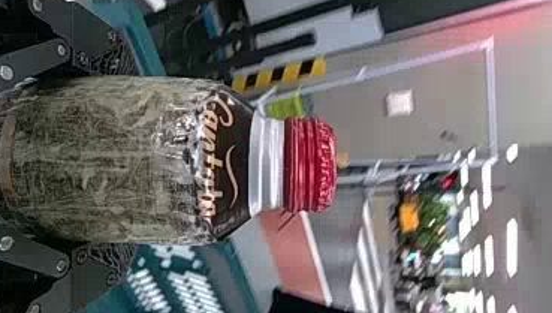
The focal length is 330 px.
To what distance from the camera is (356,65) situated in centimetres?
189.3

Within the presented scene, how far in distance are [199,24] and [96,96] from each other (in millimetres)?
2149

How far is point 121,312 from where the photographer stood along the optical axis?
505 mm

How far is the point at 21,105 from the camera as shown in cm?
12.5

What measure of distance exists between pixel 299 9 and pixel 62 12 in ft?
3.632

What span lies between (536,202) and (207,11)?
3307 mm

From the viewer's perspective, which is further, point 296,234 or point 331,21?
point 296,234

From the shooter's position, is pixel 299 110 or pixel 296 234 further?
pixel 296 234

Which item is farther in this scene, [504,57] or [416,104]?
[416,104]

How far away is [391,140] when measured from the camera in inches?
79.52

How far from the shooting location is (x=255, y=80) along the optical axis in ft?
7.190

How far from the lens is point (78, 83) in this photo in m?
0.129

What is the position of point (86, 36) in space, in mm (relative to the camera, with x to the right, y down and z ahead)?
(-80, -51, 132)

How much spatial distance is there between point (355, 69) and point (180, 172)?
1.933 m

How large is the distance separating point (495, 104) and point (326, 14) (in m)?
1.197

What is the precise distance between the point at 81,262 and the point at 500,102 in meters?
2.069

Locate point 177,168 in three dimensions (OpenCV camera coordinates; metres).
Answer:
(-0.034, 0.004, 0.111)

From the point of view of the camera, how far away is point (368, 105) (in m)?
1.973

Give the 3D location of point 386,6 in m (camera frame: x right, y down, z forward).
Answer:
(0.360, -0.489, 1.071)

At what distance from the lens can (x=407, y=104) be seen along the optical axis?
189.3 cm

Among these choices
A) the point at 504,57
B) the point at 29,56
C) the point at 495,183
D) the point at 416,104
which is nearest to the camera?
the point at 29,56

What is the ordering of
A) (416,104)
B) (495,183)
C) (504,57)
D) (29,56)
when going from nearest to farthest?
(29,56)
(504,57)
(416,104)
(495,183)

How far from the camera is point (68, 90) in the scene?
126mm
